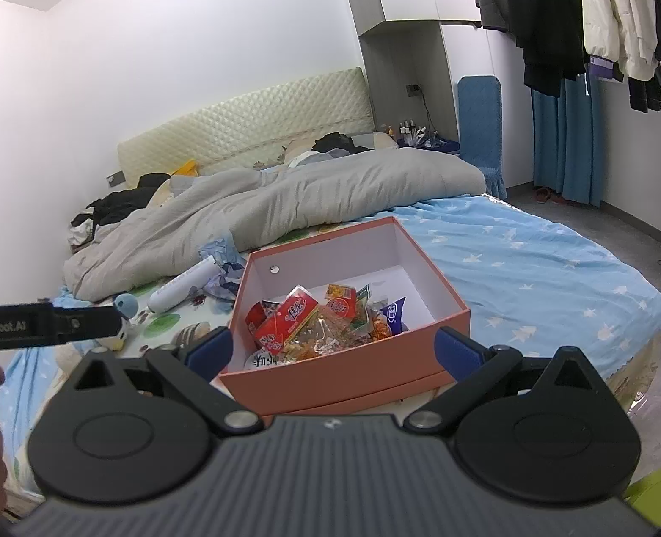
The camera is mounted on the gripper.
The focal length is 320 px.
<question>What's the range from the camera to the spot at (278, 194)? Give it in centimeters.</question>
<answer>About 92.4 cm</answer>
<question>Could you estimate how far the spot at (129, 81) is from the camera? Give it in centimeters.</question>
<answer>About 159.0 cm</answer>
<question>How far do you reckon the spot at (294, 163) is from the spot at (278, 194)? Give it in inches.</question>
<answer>About 22.5 in</answer>
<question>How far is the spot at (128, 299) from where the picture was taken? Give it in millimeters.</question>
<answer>About 638 mm</answer>
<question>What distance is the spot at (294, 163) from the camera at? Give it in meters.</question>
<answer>About 1.425 m</answer>
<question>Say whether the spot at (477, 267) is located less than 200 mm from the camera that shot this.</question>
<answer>No</answer>
